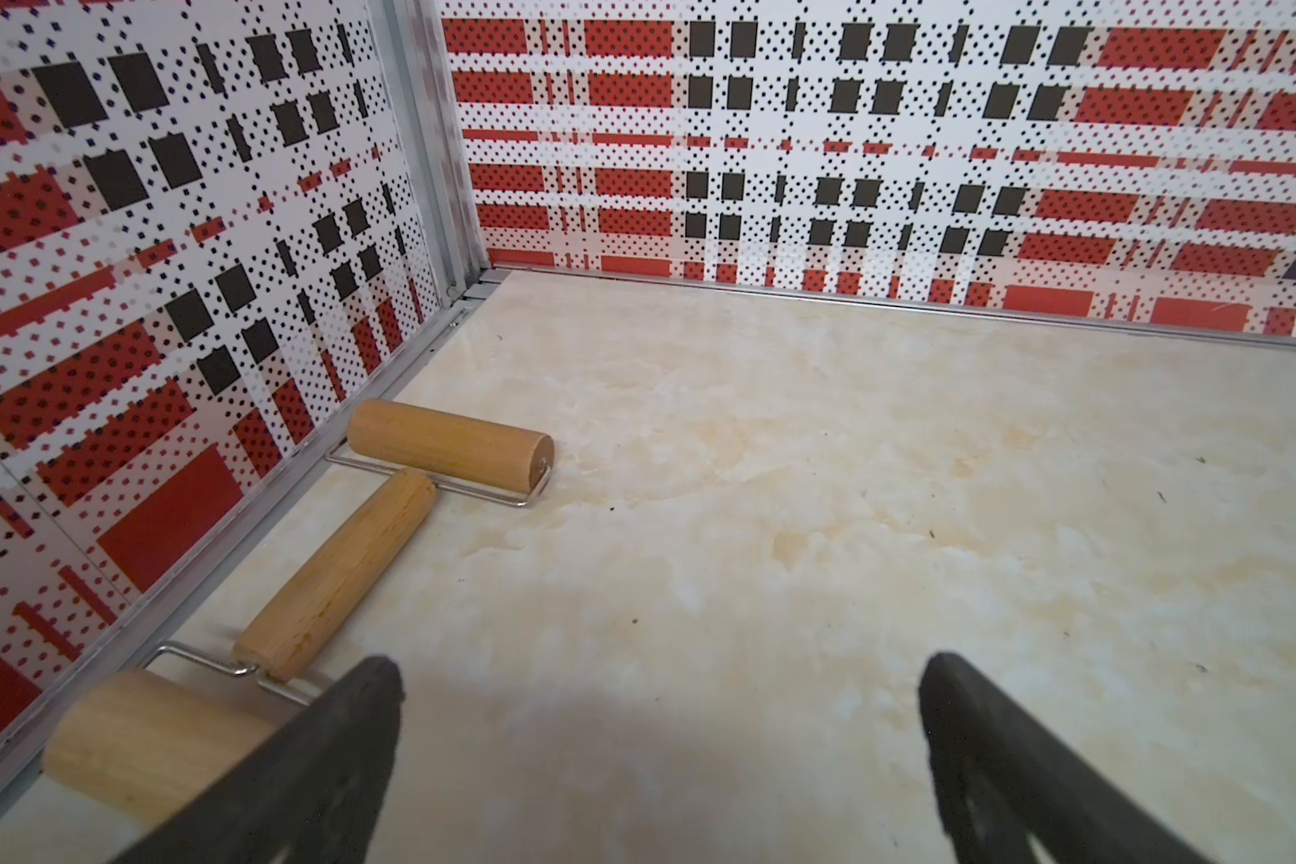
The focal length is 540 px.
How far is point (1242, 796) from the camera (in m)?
0.174
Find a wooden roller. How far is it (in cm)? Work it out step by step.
Pixel: (475, 450)
Endpoints: (443, 474), (456, 415)
Size in pixels = √((456 - 443)² + (474 - 415)²) = 60 px
Actual size ≈ 2.9 cm
Depth = focal length · actual size / size in pixels = 540 · 2.9 / 60 = 26.1 cm
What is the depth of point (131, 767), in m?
0.161
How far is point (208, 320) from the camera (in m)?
0.298
